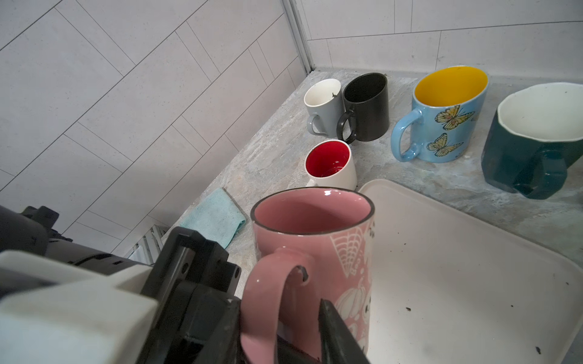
Prompt: What translation, in mm, carries the fingertip point onto the pink mug? Express it along the camera axes: x right, y down, z forward.
Response: (28, -19, 9)

